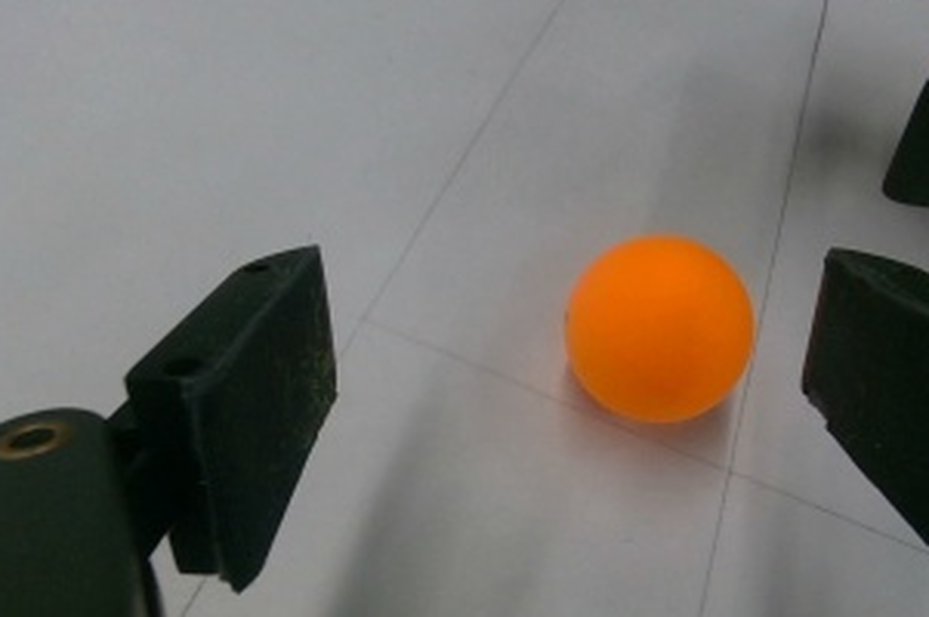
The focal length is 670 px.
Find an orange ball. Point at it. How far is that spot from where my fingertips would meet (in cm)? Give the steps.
Where the fingertips would meet: pixel (556, 319), depth: about 10.8 cm
Orange ball: pixel (662, 313), depth: about 13.0 cm
Ahead = object depth - fingertip depth = 13.0 - 10.8 = 2.2 cm
Right of the fingertips: about 2.1 cm
Down from the fingertips: about -0.2 cm
Total distance = sqrt(ahead^2 + right^2 + down^2) = sqrt(2.2^2 + 2.1^2 + (-0.2)^2) = 3.0 cm
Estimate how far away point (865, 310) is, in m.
0.10
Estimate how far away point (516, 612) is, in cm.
12.9
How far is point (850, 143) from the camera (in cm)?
23.0
